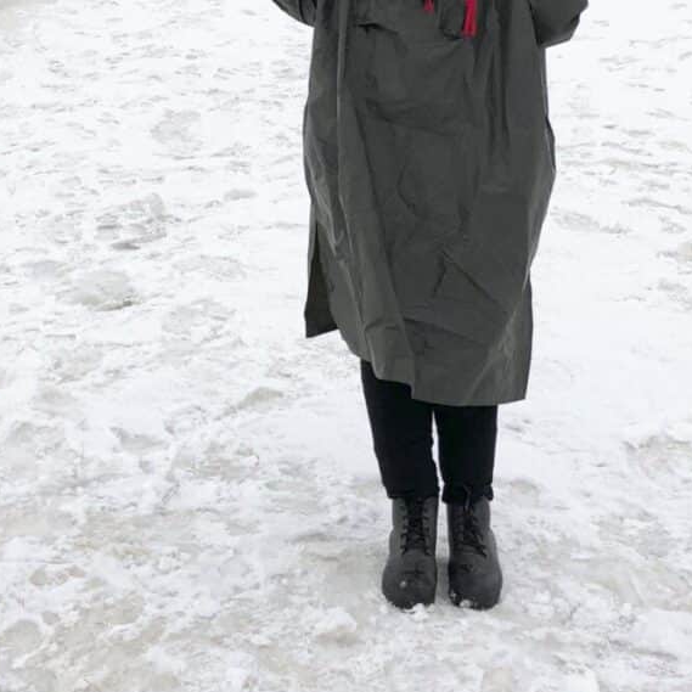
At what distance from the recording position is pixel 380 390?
296 centimetres

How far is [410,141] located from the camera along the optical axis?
2687 millimetres

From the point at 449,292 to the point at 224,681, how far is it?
1002mm

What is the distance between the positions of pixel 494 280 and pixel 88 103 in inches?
176

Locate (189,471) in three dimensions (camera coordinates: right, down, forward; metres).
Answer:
(-0.45, 0.36, 3.63)

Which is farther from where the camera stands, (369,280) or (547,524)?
(547,524)

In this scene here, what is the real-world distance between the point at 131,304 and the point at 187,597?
5.74ft

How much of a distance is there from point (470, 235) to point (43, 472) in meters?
1.57

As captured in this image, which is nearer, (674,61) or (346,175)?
(346,175)

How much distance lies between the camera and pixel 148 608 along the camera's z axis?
3.06m

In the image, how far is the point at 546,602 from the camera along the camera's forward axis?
3059mm

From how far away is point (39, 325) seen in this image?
4.47m

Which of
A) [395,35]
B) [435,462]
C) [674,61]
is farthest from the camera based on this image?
[674,61]

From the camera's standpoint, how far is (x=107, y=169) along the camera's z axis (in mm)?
5856

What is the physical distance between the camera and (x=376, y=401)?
2.98 metres

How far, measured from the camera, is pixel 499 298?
2.76 metres

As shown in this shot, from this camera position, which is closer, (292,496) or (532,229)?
(532,229)

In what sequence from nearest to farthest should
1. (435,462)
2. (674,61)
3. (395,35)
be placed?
(395,35) → (435,462) → (674,61)

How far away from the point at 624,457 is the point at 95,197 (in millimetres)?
2873

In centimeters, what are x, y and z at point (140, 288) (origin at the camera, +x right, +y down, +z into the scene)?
(-77, -22, 475)

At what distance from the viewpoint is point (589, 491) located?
3.51 meters

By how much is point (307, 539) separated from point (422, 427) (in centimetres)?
54

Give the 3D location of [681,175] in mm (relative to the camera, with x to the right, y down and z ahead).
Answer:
(1534, -778, 5613)
